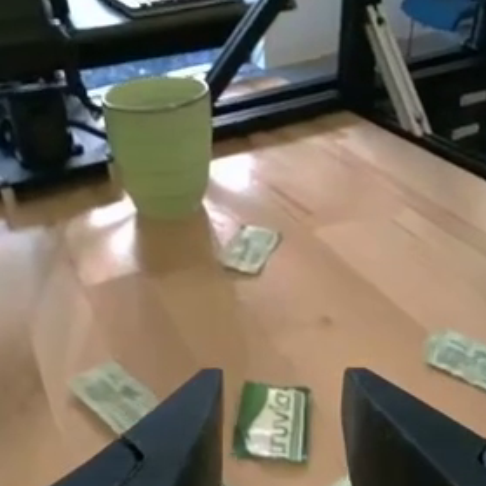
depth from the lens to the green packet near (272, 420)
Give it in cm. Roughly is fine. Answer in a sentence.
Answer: The green packet near (272, 420) appears at a camera distance of 32 cm.
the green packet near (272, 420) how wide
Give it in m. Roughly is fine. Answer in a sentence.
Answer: To fit around the green packet near (272, 420), the fingers should spread 0.04 m.
